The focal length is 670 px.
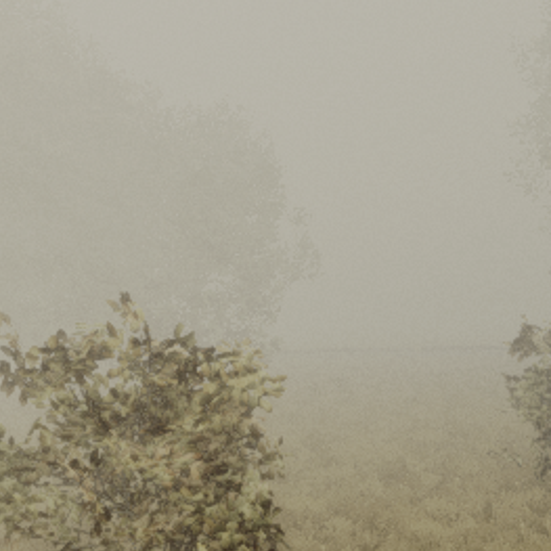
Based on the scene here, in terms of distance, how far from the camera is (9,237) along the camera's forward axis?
107 ft

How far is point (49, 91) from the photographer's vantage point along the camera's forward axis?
2983 cm

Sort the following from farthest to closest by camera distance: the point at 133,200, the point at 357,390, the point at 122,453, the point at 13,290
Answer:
the point at 133,200 → the point at 13,290 → the point at 357,390 → the point at 122,453

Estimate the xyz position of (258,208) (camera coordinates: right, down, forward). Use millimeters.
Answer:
(-559, -2674, 30358)

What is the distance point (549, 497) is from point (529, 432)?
238 inches

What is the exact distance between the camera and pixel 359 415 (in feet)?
63.6

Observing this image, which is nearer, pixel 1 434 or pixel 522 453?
pixel 1 434

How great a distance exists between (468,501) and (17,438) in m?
12.3

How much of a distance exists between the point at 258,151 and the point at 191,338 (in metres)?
26.2

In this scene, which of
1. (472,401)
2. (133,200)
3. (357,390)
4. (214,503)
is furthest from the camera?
(133,200)

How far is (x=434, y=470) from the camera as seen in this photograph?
556 inches

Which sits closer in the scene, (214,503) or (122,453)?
(122,453)

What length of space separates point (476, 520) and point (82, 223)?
22.0 m

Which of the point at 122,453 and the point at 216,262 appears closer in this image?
the point at 122,453

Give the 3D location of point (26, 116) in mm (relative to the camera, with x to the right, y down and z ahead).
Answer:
(-9742, -6024, 29801)

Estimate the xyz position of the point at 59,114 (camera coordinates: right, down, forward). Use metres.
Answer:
(-8.81, -6.41, 31.05)

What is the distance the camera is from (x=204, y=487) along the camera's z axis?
6746 mm

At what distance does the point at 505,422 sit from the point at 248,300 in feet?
44.0

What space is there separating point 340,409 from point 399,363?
18.4 metres

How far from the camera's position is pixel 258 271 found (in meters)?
29.2
